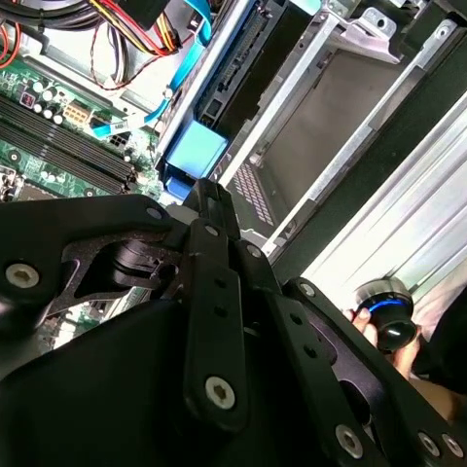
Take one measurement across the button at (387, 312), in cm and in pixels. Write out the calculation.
Actual span ≈ 5.5 cm
Edge pixels: (370, 322), (412, 300)
Span in pixels = √((412 - 370)² + (322 - 300)²) = 47 px
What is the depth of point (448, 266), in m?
0.430
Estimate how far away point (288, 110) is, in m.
0.339
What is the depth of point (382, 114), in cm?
17.9
